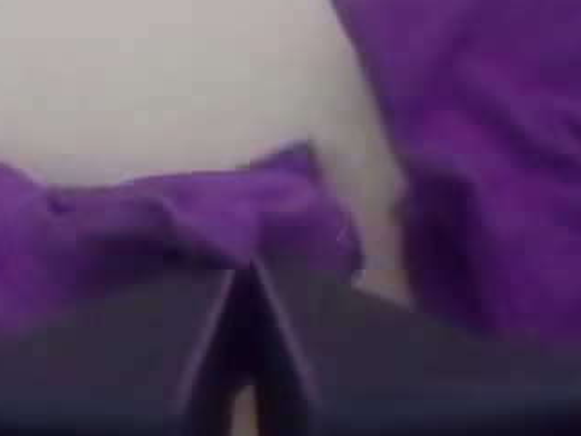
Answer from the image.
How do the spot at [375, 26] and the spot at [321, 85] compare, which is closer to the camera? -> spot at [375, 26]
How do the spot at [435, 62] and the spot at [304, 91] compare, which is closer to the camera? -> spot at [435, 62]
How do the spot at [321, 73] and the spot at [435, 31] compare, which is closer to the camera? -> spot at [435, 31]
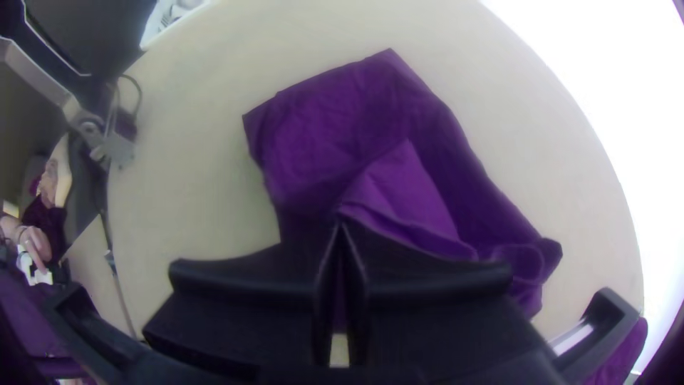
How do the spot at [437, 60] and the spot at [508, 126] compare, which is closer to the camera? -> spot at [508, 126]
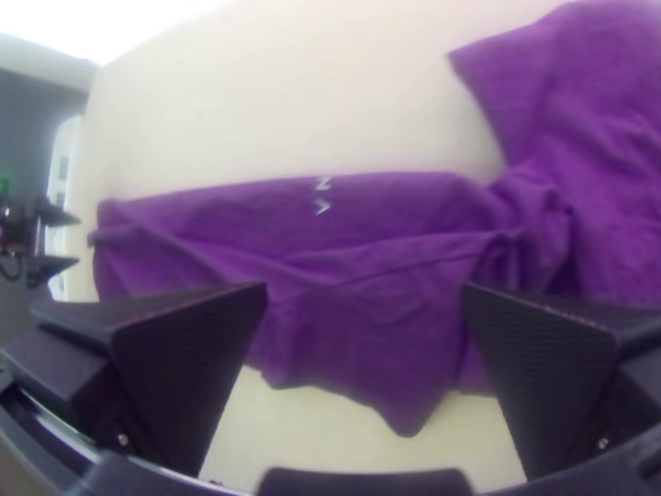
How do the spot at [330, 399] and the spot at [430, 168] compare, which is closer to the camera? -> spot at [430, 168]
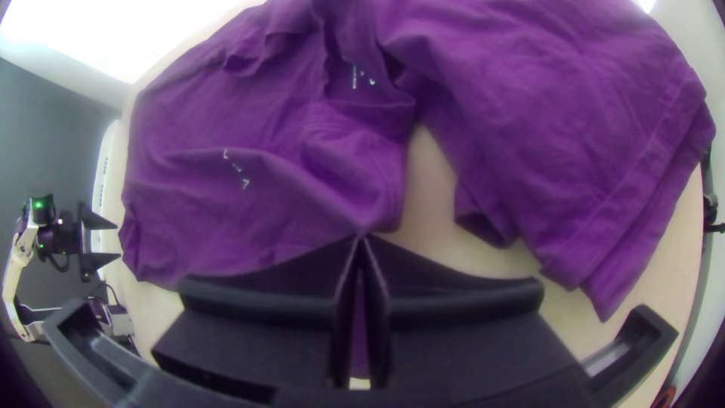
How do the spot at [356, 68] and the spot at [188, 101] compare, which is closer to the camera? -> spot at [356, 68]
